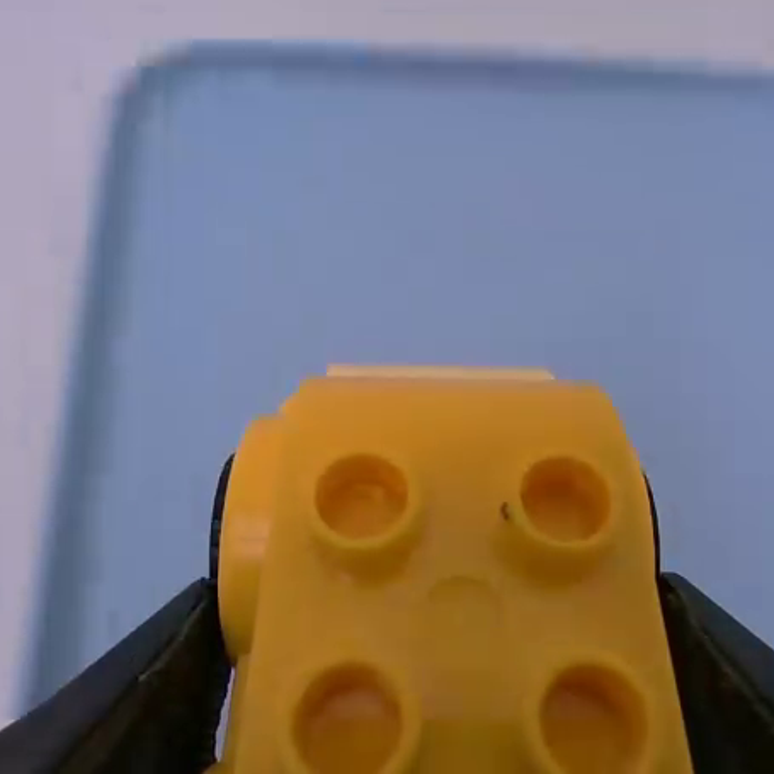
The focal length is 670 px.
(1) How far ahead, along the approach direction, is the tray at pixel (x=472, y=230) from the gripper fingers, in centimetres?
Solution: 14.5
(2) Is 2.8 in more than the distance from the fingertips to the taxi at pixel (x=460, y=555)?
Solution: Yes
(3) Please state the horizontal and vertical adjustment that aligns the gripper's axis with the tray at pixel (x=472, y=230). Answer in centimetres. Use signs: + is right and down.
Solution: [1.0, -2.0]
